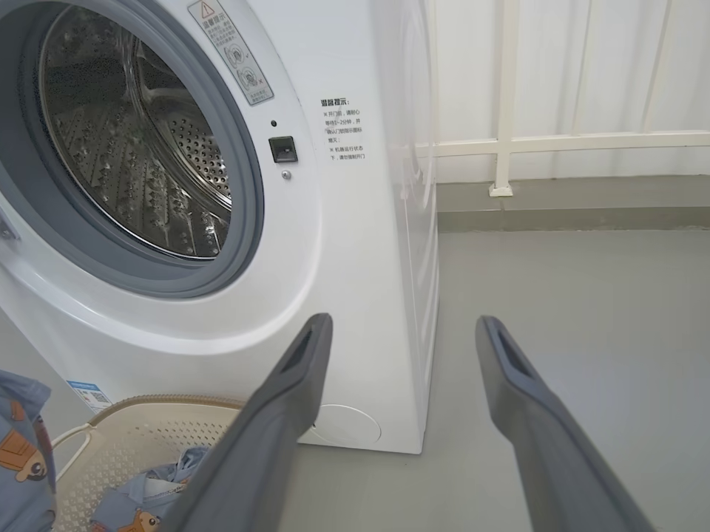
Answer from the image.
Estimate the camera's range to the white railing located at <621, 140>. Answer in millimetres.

882 mm

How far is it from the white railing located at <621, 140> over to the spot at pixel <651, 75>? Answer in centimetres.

16.5 cm

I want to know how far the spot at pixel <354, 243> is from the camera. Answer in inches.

12.7 in

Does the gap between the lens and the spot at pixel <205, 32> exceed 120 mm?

yes

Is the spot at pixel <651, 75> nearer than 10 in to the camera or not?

no

